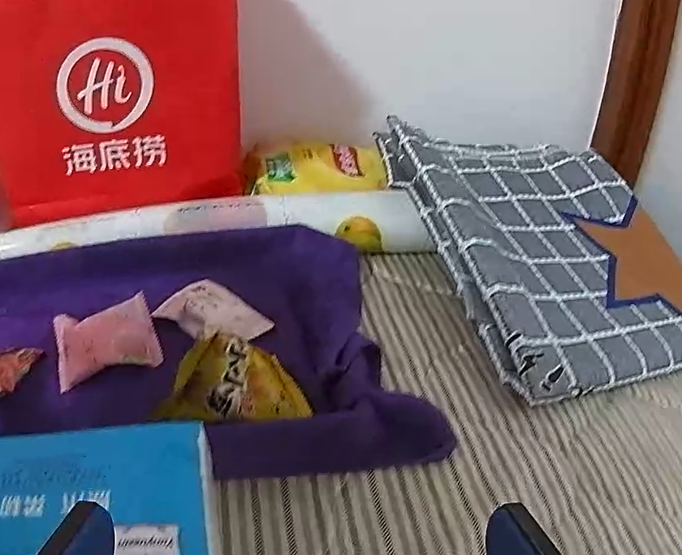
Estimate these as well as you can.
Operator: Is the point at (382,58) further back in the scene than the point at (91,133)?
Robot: Yes
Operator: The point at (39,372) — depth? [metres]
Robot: The point at (39,372) sits about 0.289 meters away.
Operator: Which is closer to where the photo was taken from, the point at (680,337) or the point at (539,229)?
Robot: The closer one is the point at (680,337).
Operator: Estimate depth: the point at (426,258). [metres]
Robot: Somewhere near 0.454 meters.
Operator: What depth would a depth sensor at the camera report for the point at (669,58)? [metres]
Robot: Looks like 0.476 meters.
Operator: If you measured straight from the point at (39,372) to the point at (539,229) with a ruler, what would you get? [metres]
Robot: 0.425 meters
